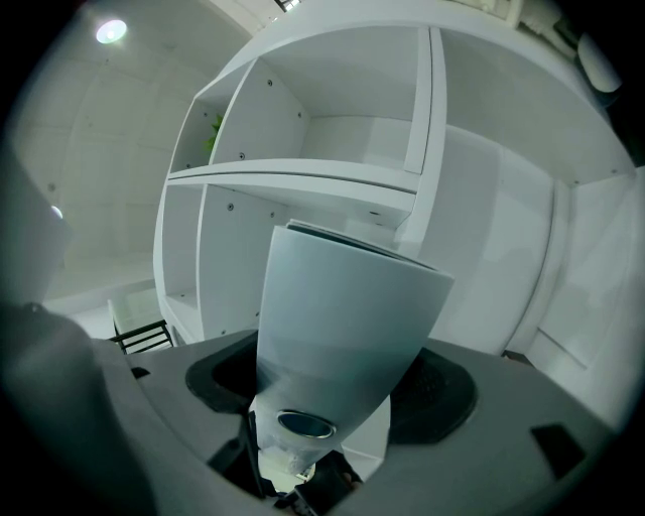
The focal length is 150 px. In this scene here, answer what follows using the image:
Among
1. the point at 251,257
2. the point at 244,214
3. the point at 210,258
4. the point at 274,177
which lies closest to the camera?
the point at 274,177

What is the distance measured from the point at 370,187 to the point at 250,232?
303 mm

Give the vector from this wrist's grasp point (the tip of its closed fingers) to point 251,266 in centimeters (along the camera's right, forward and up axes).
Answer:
(-18.1, 26.5, 3.2)

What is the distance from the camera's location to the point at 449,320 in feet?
0.978

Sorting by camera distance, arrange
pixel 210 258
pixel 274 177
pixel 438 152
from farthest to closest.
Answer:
pixel 210 258 → pixel 274 177 → pixel 438 152

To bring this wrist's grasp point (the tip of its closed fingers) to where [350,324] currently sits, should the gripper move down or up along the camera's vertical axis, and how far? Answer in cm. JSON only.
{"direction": "up", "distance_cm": 2.9}

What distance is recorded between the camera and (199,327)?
34.9cm

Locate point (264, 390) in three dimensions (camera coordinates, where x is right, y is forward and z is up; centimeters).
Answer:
(-3.4, 6.7, -7.5)

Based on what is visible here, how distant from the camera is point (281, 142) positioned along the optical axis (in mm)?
311

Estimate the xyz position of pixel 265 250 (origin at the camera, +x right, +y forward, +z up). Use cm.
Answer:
(-16.0, 40.0, 2.2)

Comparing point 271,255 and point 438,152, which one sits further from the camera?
point 438,152

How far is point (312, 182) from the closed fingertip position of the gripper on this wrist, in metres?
0.128

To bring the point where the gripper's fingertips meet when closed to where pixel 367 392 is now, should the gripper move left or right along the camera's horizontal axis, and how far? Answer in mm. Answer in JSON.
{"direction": "right", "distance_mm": 28}

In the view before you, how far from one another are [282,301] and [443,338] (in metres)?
0.452

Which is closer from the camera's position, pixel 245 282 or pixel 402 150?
pixel 402 150

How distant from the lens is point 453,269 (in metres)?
0.287

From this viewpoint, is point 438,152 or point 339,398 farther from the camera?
point 438,152

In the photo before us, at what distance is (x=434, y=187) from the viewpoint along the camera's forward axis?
0.096 m

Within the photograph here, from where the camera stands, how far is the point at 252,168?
0.164m

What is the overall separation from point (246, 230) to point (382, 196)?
0.306 metres

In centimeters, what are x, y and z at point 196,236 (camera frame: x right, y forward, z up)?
(-46.1, 45.0, 8.0)

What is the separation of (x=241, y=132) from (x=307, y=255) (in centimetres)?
32.6

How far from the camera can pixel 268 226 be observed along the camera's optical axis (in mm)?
382

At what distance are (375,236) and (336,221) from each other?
10.0cm

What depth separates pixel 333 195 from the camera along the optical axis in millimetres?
131

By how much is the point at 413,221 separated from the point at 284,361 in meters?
0.125

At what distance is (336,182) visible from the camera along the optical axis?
0.127 meters
